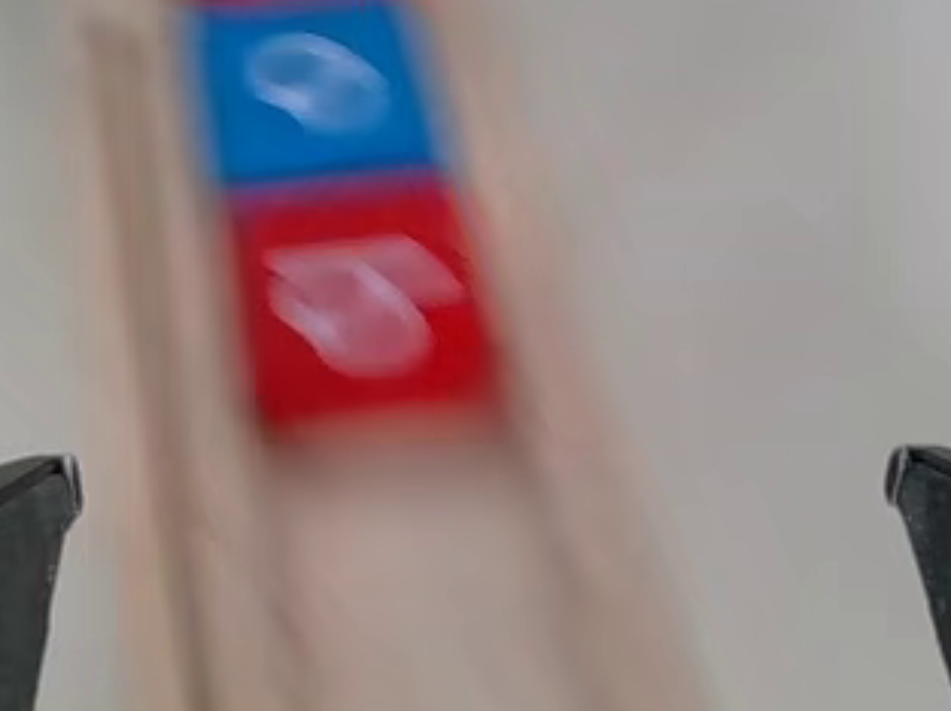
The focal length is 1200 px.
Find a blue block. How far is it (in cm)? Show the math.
Position in the image: (311, 77)
Opposite edges: (201, 99), (421, 75)
Apparent size = sqrt((421 - 201)**2 + (99 - 75)**2) = 221 px
Physical size ~ 3.0 cm
Depth = focal length * physical size / apparent size = 1200 * 3.0 / 221 = 16.3 cm
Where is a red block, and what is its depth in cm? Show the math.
Position in the image: (360, 287)
Opposite edges: (240, 315), (472, 290)
Apparent size = sqrt((472 - 240)**2 + (315 - 290)**2) = 233 px
Physical size ~ 2.9 cm
Depth = focal length * physical size / apparent size = 1200 * 2.9 / 233 = 14.9 cm
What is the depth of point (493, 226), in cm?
15.9
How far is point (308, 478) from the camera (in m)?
0.143
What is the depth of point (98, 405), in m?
0.146
